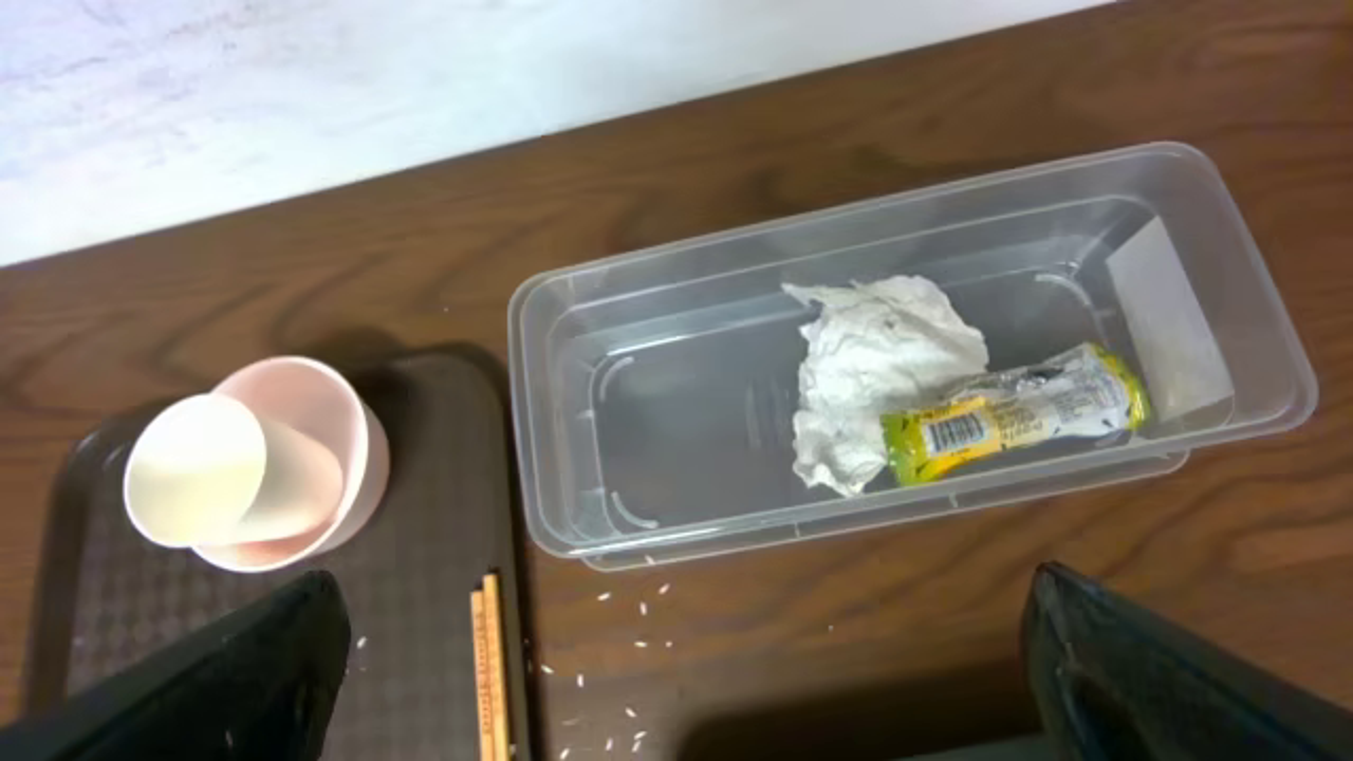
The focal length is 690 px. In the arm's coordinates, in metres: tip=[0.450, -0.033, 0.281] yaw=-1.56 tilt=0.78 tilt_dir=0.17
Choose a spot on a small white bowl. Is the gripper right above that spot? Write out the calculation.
Small white bowl: at (292, 390)
Where the gripper would land: (754, 620)
Offset right in the picture ≈ -0.263 m
Offset up in the picture ≈ 0.125 m
Picture right, in the arm's axes = (cos(yaw), sin(yaw)) = (cos(-1.56), sin(-1.56)) = (0.011, -1.000)
Picture up, in the arm's axes = (-sin(yaw), cos(yaw)) = (1.000, 0.011)
Move = offset right × picture right + offset up × picture up = -0.263 × (0.011, -1.000) + 0.125 × (1.000, 0.011) = (0.122, 0.264) m
New position = tip + move = (0.450, -0.033) + (0.122, 0.264) = (0.572, 0.231) m
Length of the move = √(0.122² + 0.264²) = 0.291 m
Lined up (within 0.02 m)? 0.291 ≥ 0.02, so no
